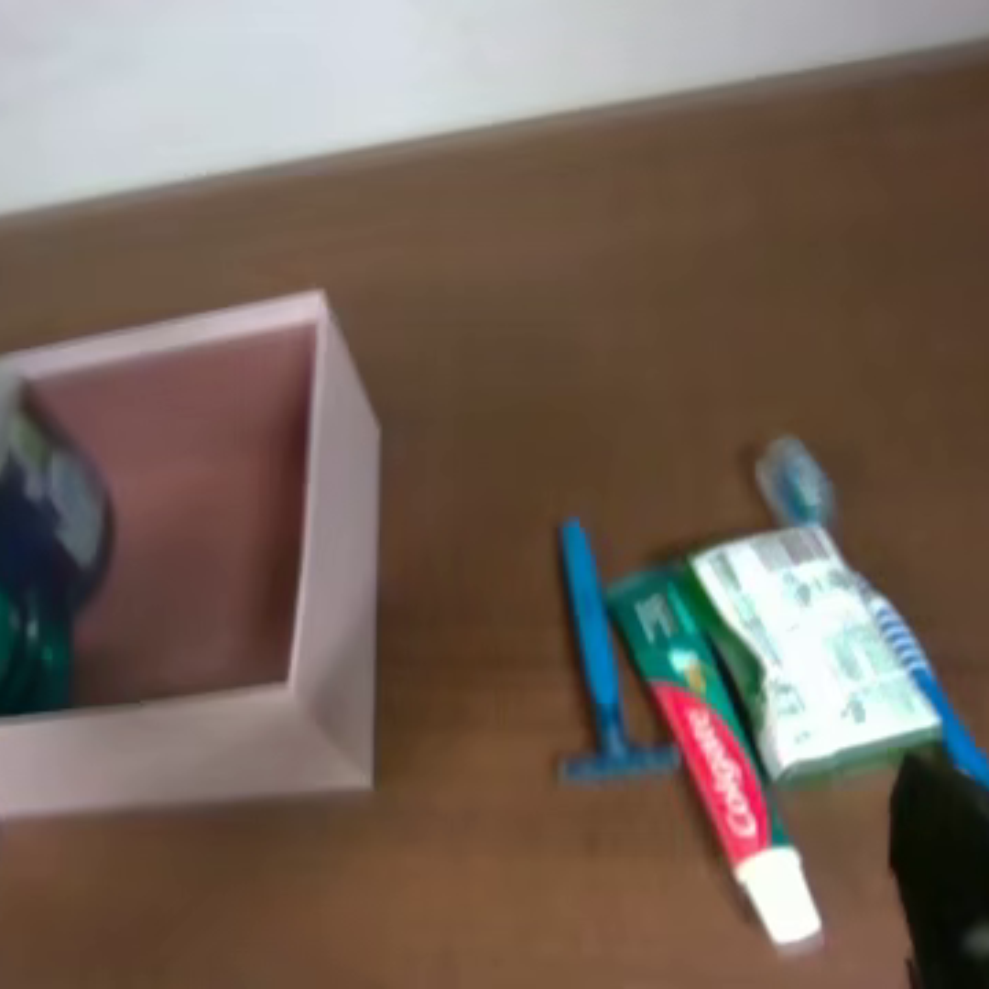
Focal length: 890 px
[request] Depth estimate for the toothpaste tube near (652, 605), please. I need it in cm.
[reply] 35.4
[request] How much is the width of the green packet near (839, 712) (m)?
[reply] 0.050
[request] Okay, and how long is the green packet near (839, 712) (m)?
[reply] 0.087
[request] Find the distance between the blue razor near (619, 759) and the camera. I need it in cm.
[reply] 32.3
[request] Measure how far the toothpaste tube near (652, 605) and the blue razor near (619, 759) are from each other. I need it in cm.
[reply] 6.4
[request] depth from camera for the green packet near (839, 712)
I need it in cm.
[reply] 29.2
